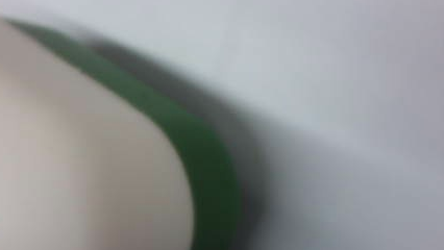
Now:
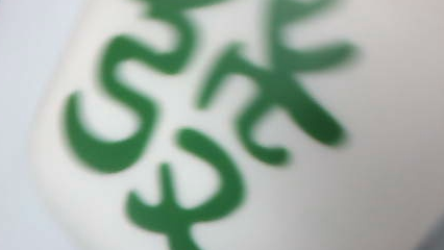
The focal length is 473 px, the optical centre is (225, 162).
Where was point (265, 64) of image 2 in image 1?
out of view
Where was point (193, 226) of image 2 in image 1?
out of view
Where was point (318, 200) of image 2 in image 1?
out of view
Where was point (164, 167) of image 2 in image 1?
out of view
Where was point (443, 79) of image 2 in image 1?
out of view
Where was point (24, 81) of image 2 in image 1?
out of view
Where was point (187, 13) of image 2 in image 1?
out of view
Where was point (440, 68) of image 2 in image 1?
out of view
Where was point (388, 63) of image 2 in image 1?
out of view
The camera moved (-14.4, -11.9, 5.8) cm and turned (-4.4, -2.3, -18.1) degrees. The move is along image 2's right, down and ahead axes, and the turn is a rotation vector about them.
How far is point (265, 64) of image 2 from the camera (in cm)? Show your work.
Match in image 1: out of view, so can't triangulate
Depth by eye ≈ 9.9 cm
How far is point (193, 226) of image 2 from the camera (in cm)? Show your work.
Match in image 1: out of view, so can't triangulate
Depth by eye ≈ 10.5 cm
